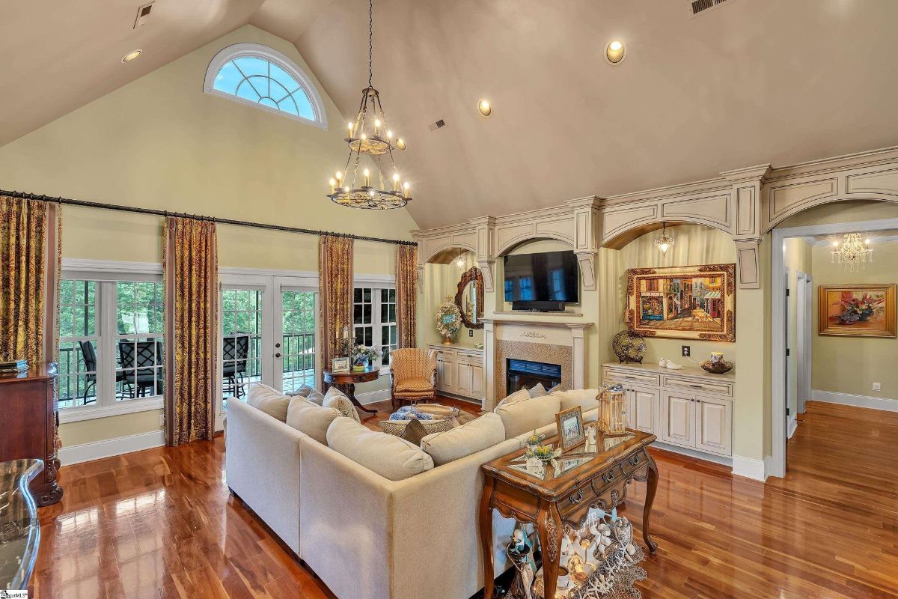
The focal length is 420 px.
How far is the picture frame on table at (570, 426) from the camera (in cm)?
254.9
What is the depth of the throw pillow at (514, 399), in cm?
322.1
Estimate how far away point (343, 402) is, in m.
3.15
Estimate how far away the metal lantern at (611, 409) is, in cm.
283.8
